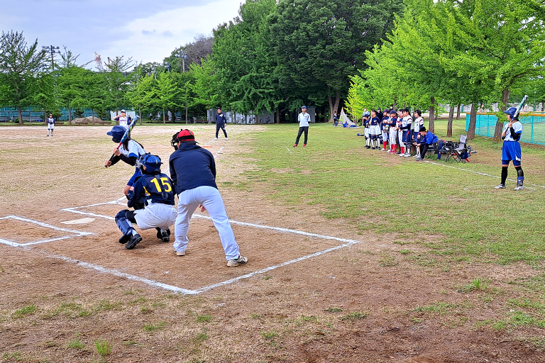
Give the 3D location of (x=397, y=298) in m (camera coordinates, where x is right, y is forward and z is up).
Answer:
(1.43, 5.34, -1.35)

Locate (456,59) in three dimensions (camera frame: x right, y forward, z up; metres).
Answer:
(8.99, 22.72, 5.98)

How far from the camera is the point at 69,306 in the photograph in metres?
5.23

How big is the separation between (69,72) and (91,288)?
236 feet

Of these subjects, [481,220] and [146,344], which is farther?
[481,220]

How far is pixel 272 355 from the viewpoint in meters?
4.15

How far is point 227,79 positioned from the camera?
6631 cm

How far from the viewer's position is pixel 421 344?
4.30 meters

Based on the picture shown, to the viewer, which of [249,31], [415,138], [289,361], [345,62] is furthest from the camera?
[249,31]

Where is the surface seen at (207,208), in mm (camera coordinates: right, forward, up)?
(-919, 6582, -387)

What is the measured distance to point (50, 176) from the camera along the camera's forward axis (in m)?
15.6

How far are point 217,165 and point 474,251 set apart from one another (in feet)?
41.6

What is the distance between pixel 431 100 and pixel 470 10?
20.2 ft

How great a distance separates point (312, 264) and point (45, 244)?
4.48 m

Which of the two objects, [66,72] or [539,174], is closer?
[539,174]

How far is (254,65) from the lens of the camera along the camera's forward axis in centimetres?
6469

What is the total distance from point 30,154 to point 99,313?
20880 millimetres

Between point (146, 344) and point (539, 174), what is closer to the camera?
point (146, 344)

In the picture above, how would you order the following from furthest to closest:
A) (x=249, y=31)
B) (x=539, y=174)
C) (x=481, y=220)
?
(x=249, y=31) → (x=539, y=174) → (x=481, y=220)

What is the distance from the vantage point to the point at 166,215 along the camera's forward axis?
748 centimetres

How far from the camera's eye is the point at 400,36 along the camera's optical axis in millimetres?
29328

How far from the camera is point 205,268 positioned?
654 cm

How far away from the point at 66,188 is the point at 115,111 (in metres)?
67.4
